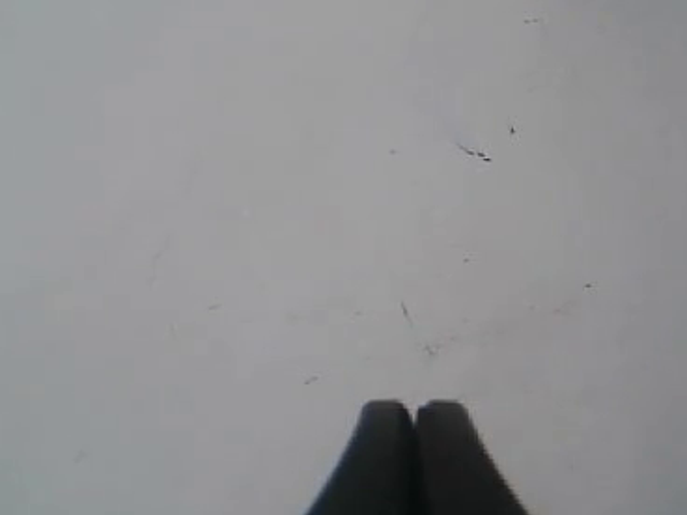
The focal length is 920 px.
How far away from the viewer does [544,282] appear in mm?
266

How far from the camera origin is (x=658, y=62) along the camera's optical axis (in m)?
0.320

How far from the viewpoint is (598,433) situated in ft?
0.758

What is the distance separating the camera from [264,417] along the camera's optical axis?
0.256 m

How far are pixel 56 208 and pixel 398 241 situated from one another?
4.99 inches

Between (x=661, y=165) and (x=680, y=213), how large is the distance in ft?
0.072

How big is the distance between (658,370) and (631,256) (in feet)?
0.132

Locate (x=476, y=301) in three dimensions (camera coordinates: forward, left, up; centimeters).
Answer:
(26.7, -3.9, -1.3)

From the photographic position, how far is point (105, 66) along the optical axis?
0.386 meters

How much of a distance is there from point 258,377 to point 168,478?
3.6cm

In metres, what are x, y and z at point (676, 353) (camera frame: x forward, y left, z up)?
(0.242, -0.089, -0.026)

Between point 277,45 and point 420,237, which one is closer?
point 420,237

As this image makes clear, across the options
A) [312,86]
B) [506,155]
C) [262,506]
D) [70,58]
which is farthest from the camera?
[70,58]

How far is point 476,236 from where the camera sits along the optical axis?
284 mm

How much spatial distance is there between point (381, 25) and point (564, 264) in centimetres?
14.7

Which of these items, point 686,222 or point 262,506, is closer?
point 262,506

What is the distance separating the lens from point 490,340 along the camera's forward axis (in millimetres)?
257

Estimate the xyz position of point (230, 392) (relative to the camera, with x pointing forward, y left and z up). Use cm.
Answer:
(26.4, 3.2, -3.8)

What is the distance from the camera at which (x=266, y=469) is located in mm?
245

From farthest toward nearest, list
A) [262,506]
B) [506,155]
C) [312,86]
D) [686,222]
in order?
1. [312,86]
2. [506,155]
3. [686,222]
4. [262,506]

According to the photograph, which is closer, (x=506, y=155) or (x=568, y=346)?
(x=568, y=346)

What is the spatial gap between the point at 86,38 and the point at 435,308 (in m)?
0.222

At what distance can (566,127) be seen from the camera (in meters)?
0.308
